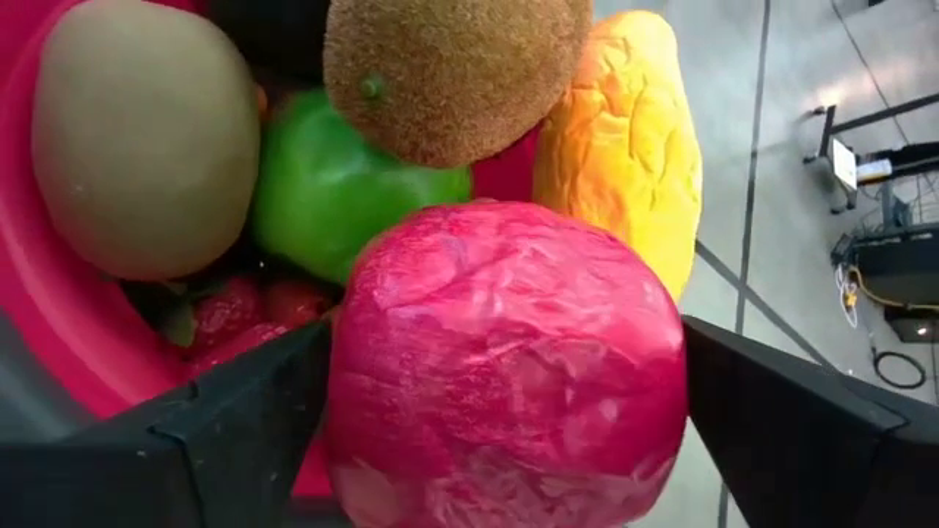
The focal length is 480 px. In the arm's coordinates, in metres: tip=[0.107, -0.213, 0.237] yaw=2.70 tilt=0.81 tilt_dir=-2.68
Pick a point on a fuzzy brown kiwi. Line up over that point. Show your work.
Fuzzy brown kiwi: pixel (448, 72)
Spot straight below the gripper: (513, 341)
Offset right in the picture ≈ -0.026 m
Offset up in the picture ≈ 0.054 m
Picture right, in the arm's axes = (cos(yaw), sin(yaw)) = (cos(2.70), sin(2.70)) = (-0.904, 0.427)
Picture up, in the arm's axes = (-sin(yaw), cos(yaw)) = (-0.427, -0.904)
Move = offset right * picture right + offset up * picture up = -0.026 * (-0.904, 0.427) + 0.054 * (-0.427, -0.904) = (0.000, -0.060) m
New position = tip + move = (0.107, -0.213) + (0.000, -0.060) = (0.107, -0.273) m
Length of the move = sqrt(0.000^2 + (-0.060)^2) = 0.060 m
Already lined up (within 0.02 m)? 0.060 >= 0.02, so no
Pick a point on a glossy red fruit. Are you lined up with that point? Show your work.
Glossy red fruit: pixel (229, 313)
Spot straight below the gripper: (513, 341)
Offset right in the picture ≈ -0.051 m
Offset up in the picture ≈ 0.010 m
Picture right, in the arm's axes = (cos(yaw), sin(yaw)) = (cos(2.70), sin(2.70)) = (-0.904, 0.427)
Picture up, in the arm's axes = (-sin(yaw), cos(yaw)) = (-0.427, -0.904)
Move = offset right * picture right + offset up * picture up = -0.051 * (-0.904, 0.427) + 0.010 * (-0.427, -0.904) = (0.042, -0.031) m
New position = tip + move = (0.107, -0.213) + (0.042, -0.031) = (0.149, -0.244) m
Length of the move = sqrt(0.042^2 + (-0.031)^2) = 0.052 m
Lined up (within 0.02 m)? 0.052 >= 0.02, so no
